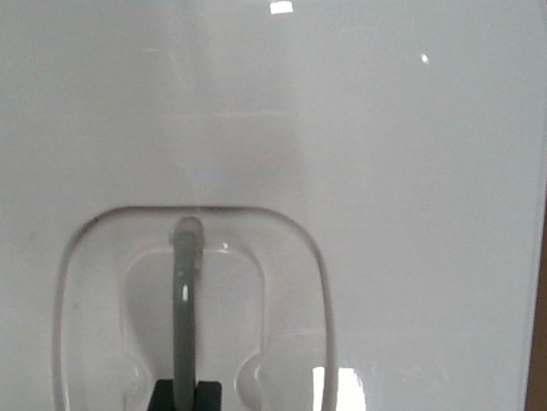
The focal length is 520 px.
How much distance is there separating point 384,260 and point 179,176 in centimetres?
7.3

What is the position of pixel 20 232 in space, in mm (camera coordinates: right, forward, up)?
(-82, 160, -9)

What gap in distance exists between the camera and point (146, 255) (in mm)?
166

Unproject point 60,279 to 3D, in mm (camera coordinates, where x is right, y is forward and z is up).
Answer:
(-70, 164, -24)

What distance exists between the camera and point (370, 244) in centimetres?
17.3

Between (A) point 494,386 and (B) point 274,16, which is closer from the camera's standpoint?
(B) point 274,16

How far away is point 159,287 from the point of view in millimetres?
167

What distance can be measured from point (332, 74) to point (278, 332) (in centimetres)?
8.5

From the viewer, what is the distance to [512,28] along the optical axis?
172 mm

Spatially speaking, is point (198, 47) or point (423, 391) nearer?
point (198, 47)

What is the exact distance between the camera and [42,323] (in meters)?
0.165

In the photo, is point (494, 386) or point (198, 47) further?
point (494, 386)

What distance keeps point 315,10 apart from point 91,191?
89mm

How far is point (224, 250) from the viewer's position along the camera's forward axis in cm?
16.9

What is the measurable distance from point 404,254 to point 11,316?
0.435 feet

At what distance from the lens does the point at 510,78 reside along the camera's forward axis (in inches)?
6.83

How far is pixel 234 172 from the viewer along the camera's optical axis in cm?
16.5

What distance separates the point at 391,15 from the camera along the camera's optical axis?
16.6cm

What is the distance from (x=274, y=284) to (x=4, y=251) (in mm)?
89

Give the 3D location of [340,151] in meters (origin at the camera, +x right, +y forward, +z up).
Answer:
(0.021, 0.168, 0.017)

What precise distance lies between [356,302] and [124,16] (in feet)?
0.382
